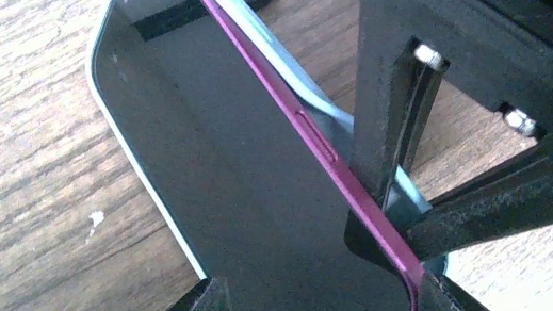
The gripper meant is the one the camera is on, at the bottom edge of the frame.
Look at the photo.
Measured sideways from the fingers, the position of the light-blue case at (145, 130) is 65 mm left.
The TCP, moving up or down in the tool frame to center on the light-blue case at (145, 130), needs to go 14 mm up.
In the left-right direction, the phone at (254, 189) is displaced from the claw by 21 mm left.
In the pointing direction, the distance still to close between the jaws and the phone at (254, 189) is 40 mm.
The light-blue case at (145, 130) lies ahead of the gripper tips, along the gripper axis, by 69 mm.
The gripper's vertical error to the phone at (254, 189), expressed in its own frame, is 6 mm up.
